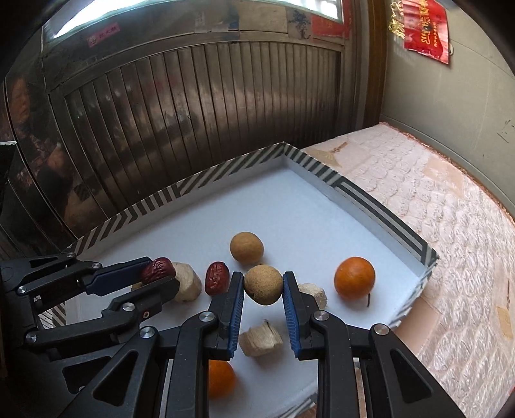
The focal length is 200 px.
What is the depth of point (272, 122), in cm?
38.0
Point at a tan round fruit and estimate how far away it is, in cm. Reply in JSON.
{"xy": [263, 284], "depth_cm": 10.7}
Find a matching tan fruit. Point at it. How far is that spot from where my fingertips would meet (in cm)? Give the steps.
Where the fingertips would meet: pixel (260, 282), depth ≈ 12.9 cm
Matching tan fruit: pixel (246, 248), depth ≈ 15.2 cm
Ahead = object depth − fingertip depth = 15.2 − 12.9 = 2.3 cm
Right of the fingertips ≈ -1.0 cm
Down from the fingertips ≈ -2.1 cm
Straight-line distance = √(ahead² + right² + down²) = √(2.3² + (-1.0)² + (-2.1)²) = 3.3 cm
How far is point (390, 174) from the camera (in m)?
0.250
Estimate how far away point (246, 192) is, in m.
0.230
